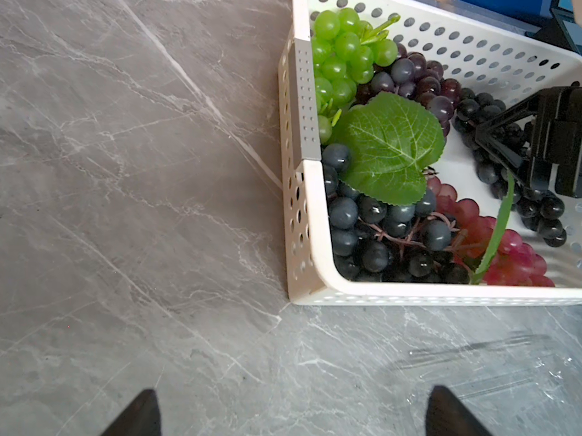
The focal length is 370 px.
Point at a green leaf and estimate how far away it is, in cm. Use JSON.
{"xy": [391, 133], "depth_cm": 24.2}
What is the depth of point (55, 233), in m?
0.214
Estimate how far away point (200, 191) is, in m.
0.254
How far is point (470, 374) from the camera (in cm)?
27.1
